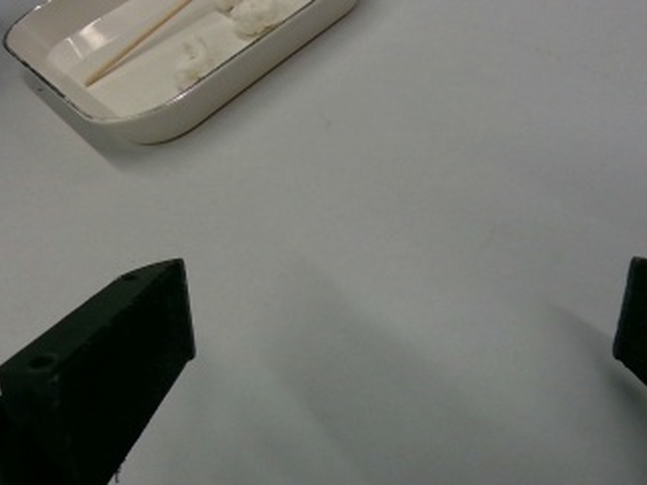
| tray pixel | 166,116 |
